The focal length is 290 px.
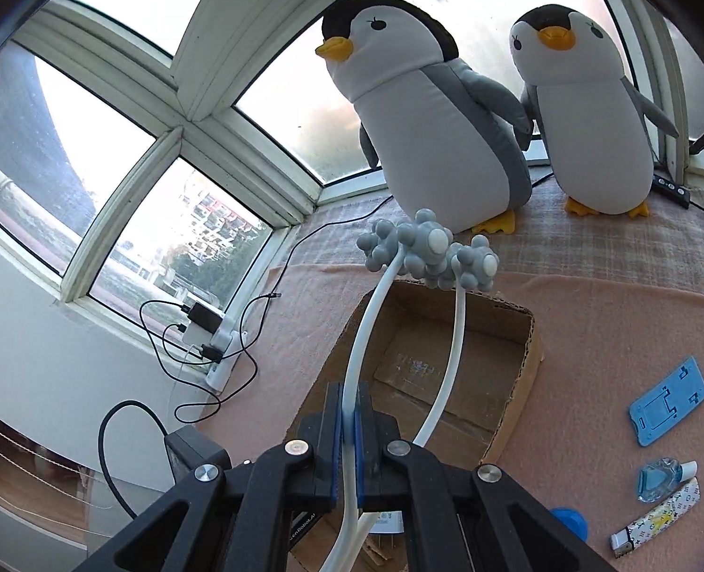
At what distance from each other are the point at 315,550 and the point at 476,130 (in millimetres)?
419

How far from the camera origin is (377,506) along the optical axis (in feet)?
0.193

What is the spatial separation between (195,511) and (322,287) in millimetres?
428

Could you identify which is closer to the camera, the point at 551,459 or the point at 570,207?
the point at 551,459

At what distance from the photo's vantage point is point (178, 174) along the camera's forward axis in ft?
1.738

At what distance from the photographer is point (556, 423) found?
16.5 centimetres

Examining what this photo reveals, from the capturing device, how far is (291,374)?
1.316 ft

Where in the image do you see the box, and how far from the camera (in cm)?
(520, 378), 15.0 cm

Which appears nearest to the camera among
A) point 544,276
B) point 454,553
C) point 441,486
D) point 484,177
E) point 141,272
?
point 454,553

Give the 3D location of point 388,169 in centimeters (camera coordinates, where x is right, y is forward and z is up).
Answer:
(4.3, 32.7, 13.9)

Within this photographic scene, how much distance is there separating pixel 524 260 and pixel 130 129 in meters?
0.763

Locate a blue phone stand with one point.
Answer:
[666,406]

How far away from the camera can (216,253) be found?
23.89 inches

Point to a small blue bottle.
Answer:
(657, 480)

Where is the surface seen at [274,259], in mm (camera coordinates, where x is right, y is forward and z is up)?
(-177, 653, 62)

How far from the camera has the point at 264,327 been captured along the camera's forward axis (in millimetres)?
525

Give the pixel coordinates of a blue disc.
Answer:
[568,523]

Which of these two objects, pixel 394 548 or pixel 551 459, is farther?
pixel 394 548

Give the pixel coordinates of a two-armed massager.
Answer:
[428, 256]

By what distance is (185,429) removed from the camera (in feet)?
0.642

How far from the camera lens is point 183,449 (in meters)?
0.165

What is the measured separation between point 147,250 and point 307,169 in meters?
0.390

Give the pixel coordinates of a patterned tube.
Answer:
[655,520]
